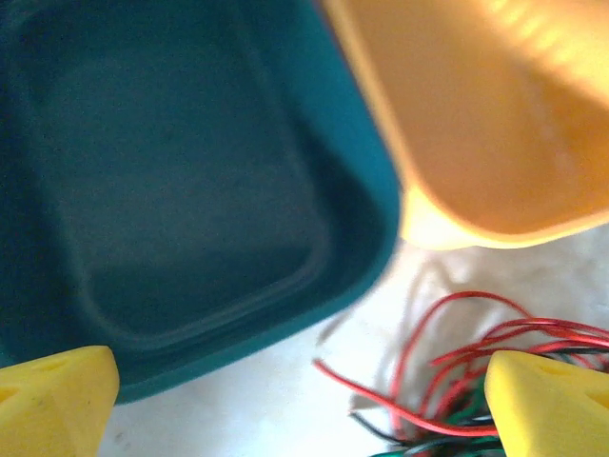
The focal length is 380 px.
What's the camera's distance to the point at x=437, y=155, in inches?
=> 9.2 inches
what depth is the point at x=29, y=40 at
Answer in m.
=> 0.208 metres
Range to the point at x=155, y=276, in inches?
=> 7.4 inches
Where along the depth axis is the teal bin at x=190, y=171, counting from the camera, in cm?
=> 20.5 centimetres
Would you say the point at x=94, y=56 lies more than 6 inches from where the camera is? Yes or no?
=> Yes
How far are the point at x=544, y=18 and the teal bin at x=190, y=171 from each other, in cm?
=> 24.2 centimetres
